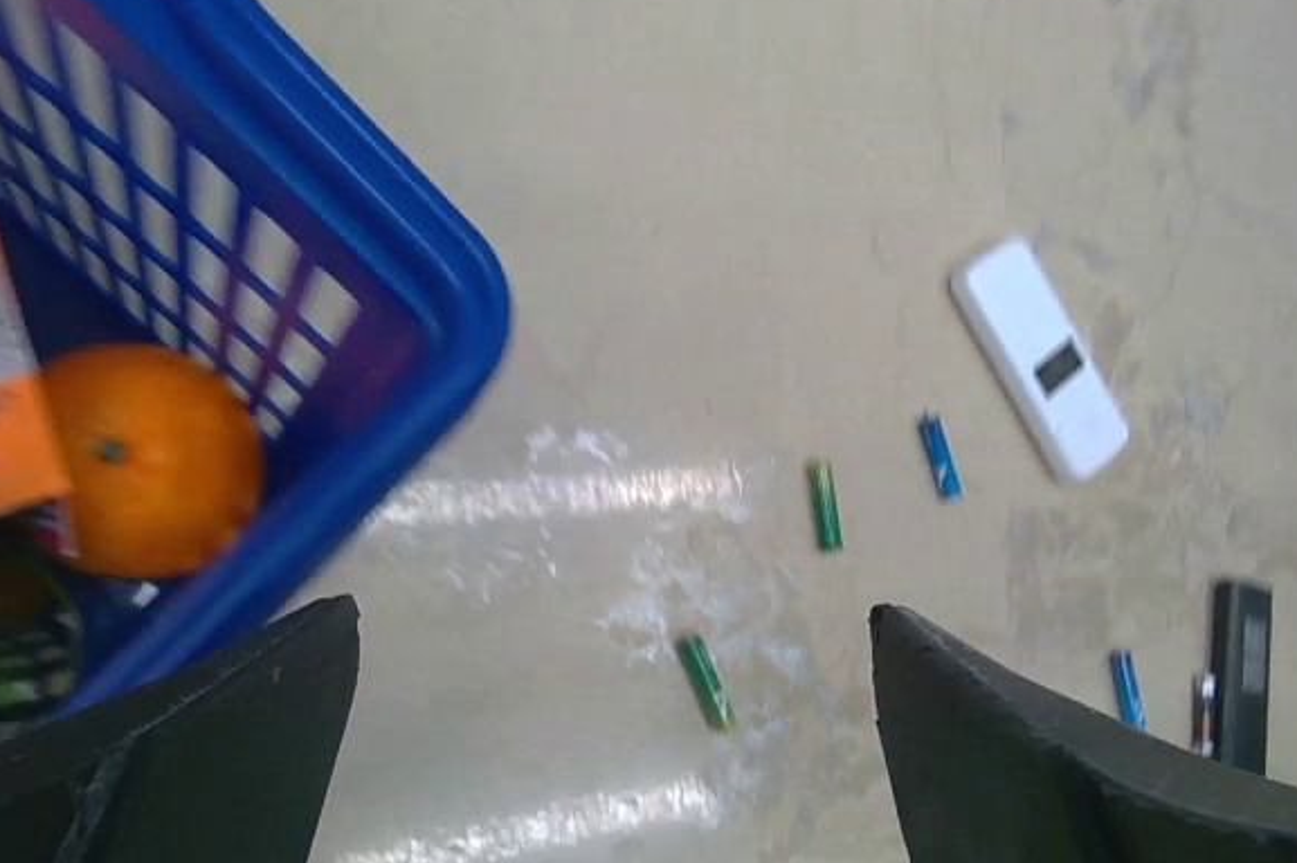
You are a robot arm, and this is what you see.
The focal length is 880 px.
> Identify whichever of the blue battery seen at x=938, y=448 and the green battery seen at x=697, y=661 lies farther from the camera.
blue battery
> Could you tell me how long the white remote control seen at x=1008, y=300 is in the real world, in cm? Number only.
13.3
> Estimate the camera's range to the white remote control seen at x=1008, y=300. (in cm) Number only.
46.8
